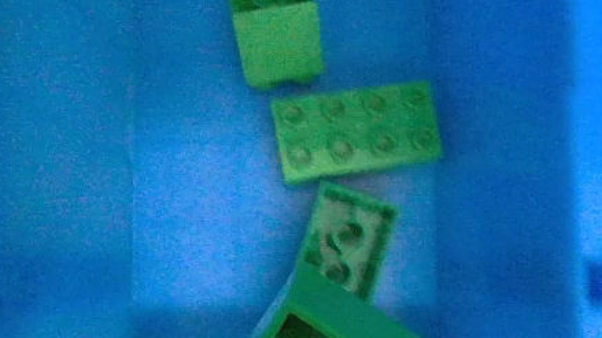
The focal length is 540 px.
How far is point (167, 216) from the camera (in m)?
0.21
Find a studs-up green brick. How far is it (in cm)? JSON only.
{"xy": [383, 126], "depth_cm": 20.9}
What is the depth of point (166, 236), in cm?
21.4
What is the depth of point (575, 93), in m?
0.13
